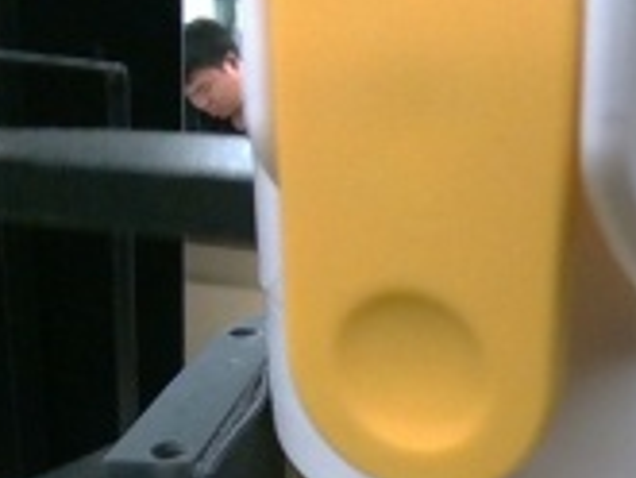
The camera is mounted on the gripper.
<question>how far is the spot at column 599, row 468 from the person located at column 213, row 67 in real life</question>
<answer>227 cm or so.</answer>
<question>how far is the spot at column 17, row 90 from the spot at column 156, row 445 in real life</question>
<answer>145 cm or so.</answer>
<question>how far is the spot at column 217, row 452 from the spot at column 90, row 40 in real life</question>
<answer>144 cm or so.</answer>
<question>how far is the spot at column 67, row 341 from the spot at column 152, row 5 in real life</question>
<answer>54 cm or so.</answer>
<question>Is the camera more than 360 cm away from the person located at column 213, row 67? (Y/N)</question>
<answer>N</answer>
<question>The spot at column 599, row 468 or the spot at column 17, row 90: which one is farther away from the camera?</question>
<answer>I'd go with the spot at column 17, row 90.</answer>
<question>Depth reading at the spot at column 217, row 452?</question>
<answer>Estimated at 8 cm.</answer>
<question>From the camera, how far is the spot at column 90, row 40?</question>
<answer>Estimated at 144 cm.</answer>
